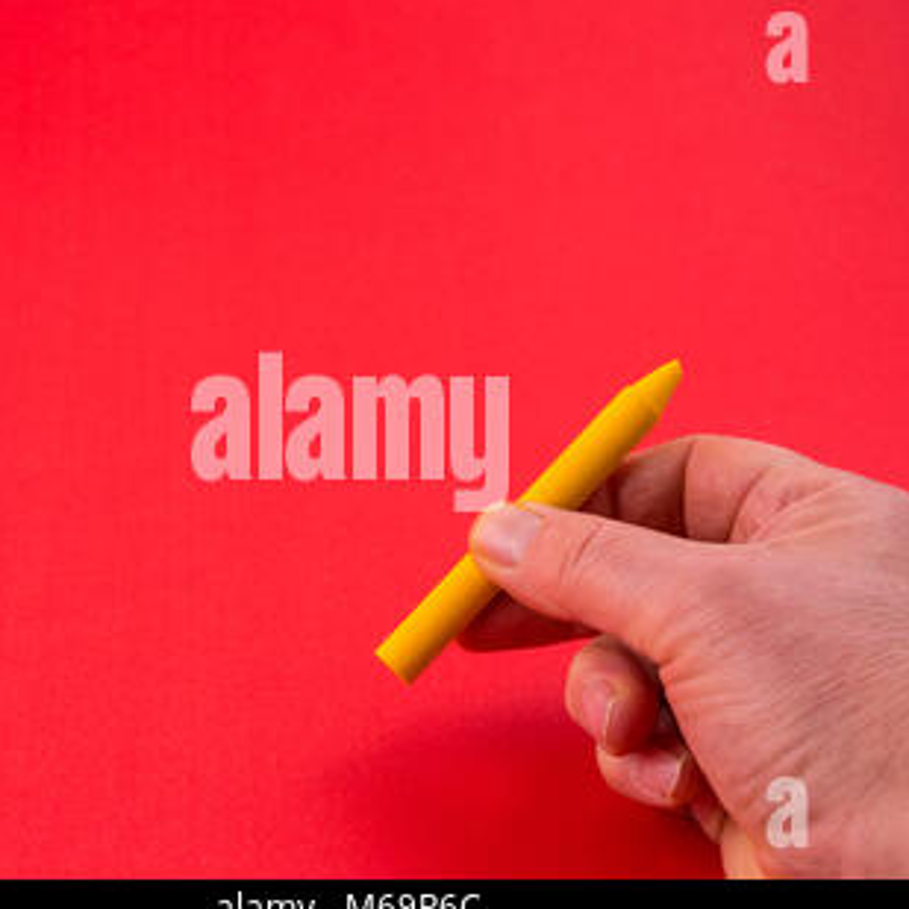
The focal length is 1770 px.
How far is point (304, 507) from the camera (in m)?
0.437
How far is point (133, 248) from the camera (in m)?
0.473
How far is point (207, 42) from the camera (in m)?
0.509
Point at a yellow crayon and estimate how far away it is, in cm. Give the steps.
Location: (545, 489)
Endpoints: (392, 672), (678, 360)
Size in the image = √((678 − 392)² + (672 − 360)²) = 423 px
Physical size ≈ 8.8 cm
Depth = focal length × physical size ÷ size in the image = 1770 × 8.8 ÷ 423 = 36.8 cm
